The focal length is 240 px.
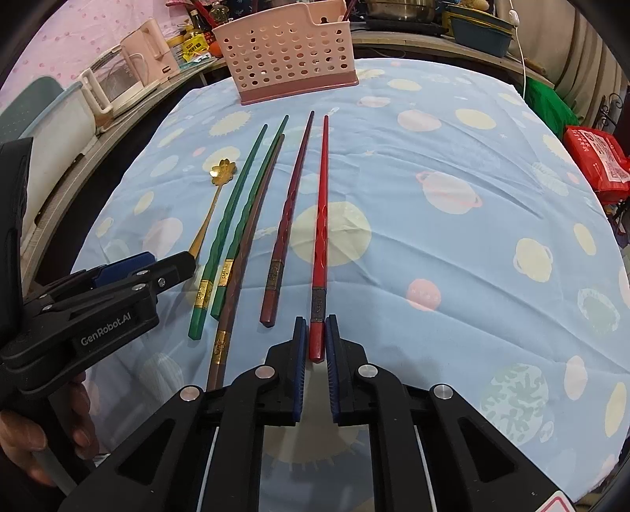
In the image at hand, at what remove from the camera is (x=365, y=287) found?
13.4cm

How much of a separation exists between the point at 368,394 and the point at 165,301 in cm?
15.5

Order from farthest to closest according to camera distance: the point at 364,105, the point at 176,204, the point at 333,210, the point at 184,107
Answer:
the point at 184,107, the point at 364,105, the point at 176,204, the point at 333,210

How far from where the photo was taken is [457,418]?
51 millimetres

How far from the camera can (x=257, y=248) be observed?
6.35 inches

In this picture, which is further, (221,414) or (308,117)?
(308,117)

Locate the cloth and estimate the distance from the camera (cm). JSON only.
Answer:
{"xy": [472, 236], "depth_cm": 13.6}

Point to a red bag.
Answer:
[598, 157]

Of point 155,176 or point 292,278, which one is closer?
point 292,278

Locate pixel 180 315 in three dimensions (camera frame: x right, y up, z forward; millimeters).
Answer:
(-94, -35, 147)

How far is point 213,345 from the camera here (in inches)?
5.23

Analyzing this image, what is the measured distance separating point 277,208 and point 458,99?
29.1 centimetres

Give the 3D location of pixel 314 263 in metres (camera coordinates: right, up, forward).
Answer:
(-0.001, 0.001, 0.146)

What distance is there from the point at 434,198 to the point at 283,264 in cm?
11.5

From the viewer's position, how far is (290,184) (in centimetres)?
18.6

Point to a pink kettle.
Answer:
(151,53)

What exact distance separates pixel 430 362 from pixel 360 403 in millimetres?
60

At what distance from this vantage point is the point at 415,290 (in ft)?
0.418

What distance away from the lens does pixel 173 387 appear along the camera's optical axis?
0.122m

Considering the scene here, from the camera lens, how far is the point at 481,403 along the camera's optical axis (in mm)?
89
